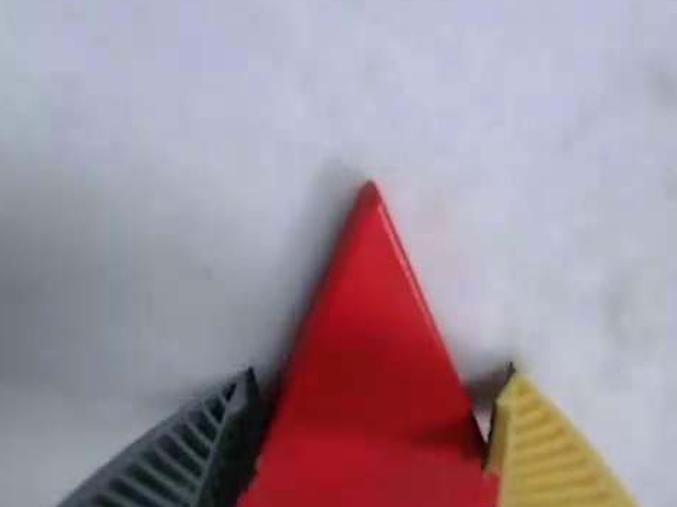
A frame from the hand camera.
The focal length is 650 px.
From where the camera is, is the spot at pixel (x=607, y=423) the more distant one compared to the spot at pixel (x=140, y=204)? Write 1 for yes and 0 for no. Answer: 1
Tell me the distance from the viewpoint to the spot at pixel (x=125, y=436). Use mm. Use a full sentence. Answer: In camera coordinates, the spot at pixel (x=125, y=436) has a depth of 119 mm.
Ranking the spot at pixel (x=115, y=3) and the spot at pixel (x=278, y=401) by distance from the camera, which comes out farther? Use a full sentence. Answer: Out of the spot at pixel (x=115, y=3) and the spot at pixel (x=278, y=401), the one further from the camera is the spot at pixel (x=278, y=401).
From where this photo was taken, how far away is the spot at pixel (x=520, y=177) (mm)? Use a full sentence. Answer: The camera sees the spot at pixel (x=520, y=177) at a depth of 102 mm.
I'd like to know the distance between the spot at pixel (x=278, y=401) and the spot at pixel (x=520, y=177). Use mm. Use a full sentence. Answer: A straight line from the spot at pixel (x=278, y=401) to the spot at pixel (x=520, y=177) would be 54 mm long.
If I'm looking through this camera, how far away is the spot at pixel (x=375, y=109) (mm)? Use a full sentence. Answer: The spot at pixel (x=375, y=109) appears at a camera distance of 95 mm.
